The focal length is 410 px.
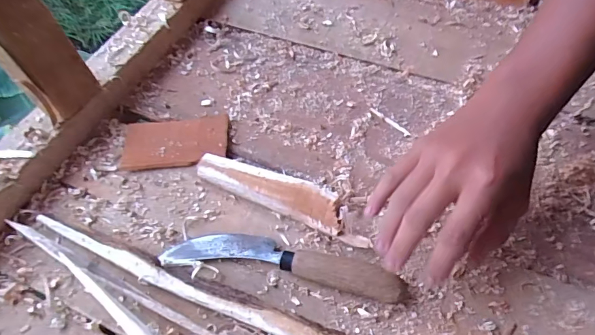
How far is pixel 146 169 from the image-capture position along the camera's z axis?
0.40m

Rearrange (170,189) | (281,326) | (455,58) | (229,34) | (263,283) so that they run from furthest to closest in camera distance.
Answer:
(229,34), (455,58), (170,189), (263,283), (281,326)

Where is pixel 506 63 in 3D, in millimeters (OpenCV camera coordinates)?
(155, -77, 305)

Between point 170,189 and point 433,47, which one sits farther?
point 433,47

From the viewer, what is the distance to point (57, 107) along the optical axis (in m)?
0.39

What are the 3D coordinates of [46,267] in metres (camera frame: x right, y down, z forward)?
(-0.217, 0.087, 0.355)

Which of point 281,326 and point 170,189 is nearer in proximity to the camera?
point 281,326

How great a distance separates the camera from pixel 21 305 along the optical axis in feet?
1.12

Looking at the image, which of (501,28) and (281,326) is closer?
(281,326)

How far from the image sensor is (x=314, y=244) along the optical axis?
1.174ft

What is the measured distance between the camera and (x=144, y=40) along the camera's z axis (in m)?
0.47

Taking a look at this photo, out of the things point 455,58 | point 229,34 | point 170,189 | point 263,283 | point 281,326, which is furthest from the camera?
point 229,34

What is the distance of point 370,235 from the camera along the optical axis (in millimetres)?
355

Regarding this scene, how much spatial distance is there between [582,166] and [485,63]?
146 millimetres

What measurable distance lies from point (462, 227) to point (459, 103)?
0.21 meters

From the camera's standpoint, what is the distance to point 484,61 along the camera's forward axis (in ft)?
1.49

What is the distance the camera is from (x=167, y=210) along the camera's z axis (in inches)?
15.12

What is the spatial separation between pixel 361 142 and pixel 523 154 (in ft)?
0.54

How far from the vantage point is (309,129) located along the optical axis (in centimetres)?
42.9

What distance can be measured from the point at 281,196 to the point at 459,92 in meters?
0.23

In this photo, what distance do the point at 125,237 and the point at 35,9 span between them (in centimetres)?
20.8

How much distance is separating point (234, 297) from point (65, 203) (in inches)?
7.69

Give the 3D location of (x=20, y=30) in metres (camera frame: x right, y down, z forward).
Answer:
(-0.228, -0.113, 0.338)
